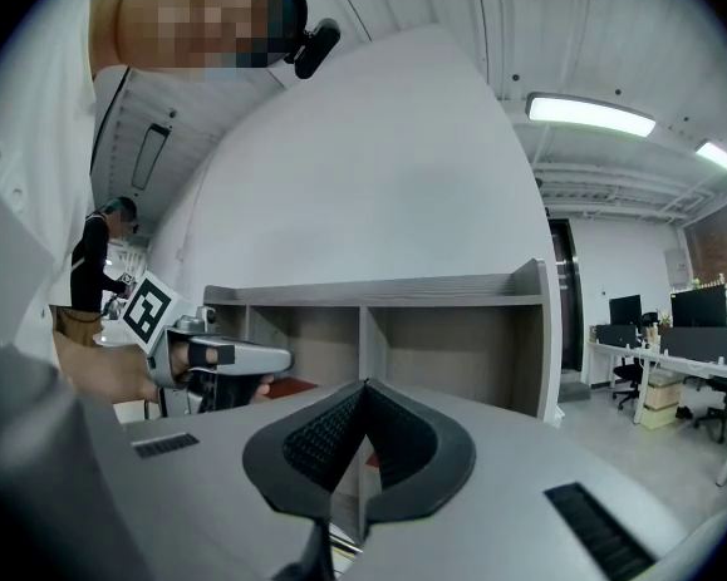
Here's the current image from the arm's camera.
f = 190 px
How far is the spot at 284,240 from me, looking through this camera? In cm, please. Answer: 57.0cm.
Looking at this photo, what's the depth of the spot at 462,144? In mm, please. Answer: It's 365mm away.
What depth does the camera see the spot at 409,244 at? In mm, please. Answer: I'd say 397mm.
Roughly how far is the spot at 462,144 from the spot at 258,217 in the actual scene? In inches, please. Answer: It comes to 28.6in.
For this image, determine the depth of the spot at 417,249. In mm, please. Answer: Looks like 389mm.
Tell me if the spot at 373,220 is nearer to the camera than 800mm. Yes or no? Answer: yes
